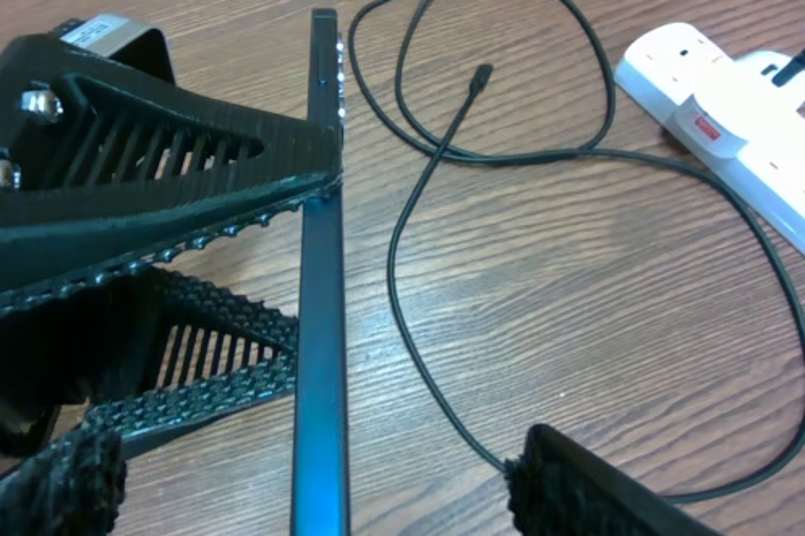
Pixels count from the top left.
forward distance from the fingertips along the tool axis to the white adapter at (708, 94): 10.8 inches
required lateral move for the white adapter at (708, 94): right
